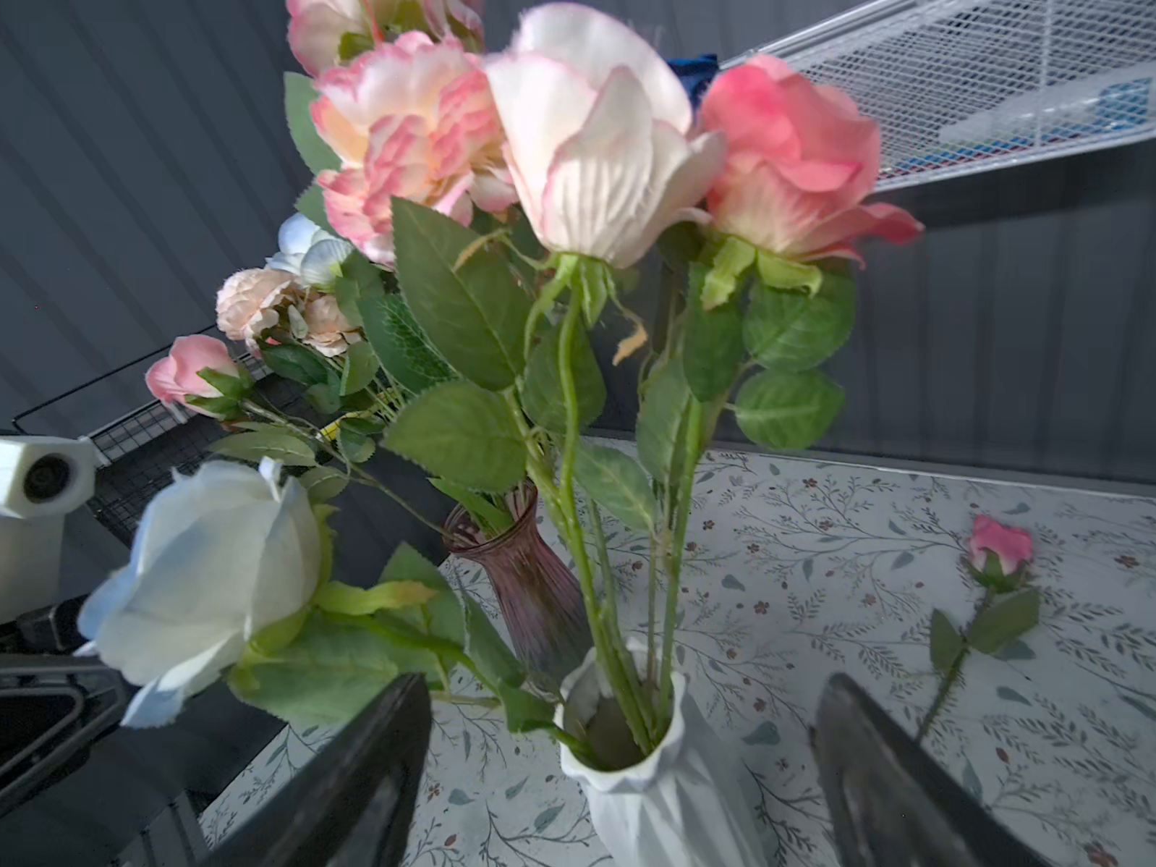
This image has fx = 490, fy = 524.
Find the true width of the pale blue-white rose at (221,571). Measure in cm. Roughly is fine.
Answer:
Approximately 4 centimetres.
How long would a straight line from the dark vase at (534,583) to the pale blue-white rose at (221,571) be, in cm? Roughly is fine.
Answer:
Approximately 35 centimetres.
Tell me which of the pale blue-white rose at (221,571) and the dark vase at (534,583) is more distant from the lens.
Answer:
The dark vase.
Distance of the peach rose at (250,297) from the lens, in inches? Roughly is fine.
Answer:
Approximately 16 inches.
